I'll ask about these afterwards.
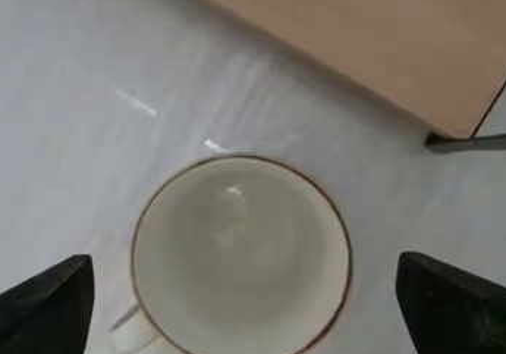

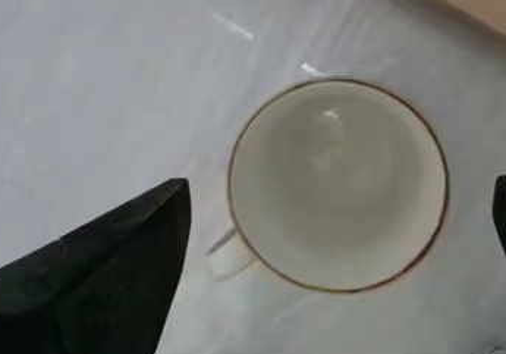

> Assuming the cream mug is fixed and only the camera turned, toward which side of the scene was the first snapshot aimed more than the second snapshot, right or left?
Right
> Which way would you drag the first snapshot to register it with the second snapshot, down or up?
Up
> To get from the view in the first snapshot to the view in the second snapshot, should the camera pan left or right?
Left
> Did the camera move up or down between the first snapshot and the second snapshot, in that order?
Down
